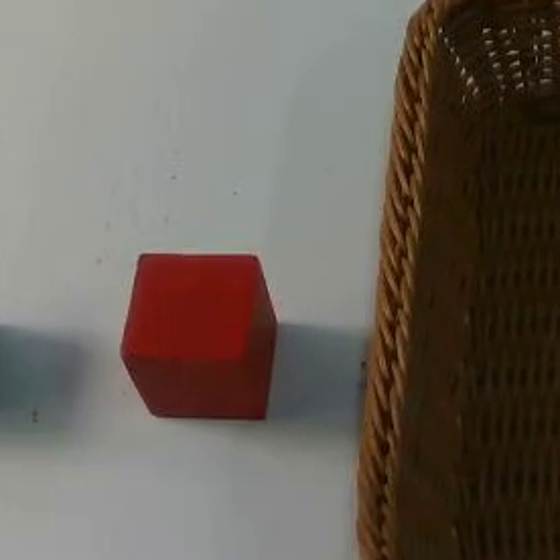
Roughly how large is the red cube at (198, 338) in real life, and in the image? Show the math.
True size ~ 6.8 cm
Endpoints: (198, 254), (198, 418)
Size in pixels = 418 - 254 = 164 px
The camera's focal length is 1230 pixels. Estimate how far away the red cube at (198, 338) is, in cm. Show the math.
Depth = focal length * true size / size in pixels = 1230 * 6.8 / 164 = 51.0 cm
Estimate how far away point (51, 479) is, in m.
0.510
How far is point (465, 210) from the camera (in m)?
0.540
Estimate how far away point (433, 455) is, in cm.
46.6
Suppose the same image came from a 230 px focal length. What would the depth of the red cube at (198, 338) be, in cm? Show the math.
Depth = focal length * true size / size in pixels = 230 * 6.8 / 164 = 9.5 cm
